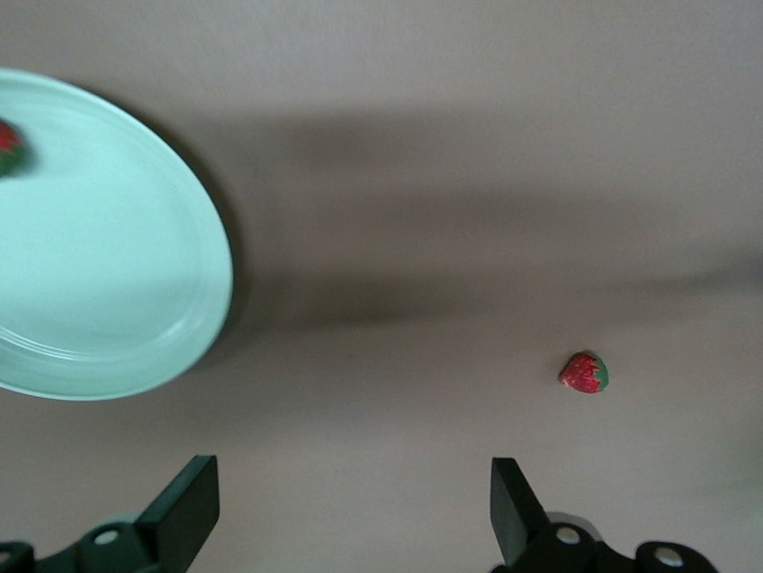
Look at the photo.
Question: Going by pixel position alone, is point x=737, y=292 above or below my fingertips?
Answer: In the image, point x=737, y=292 is above the fingertips.

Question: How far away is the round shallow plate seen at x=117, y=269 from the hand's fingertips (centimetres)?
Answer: 22.0 centimeters in a straight line.

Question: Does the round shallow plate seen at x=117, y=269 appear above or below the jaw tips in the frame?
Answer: In the frame, the round shallow plate seen at x=117, y=269 is above the jaw tips.

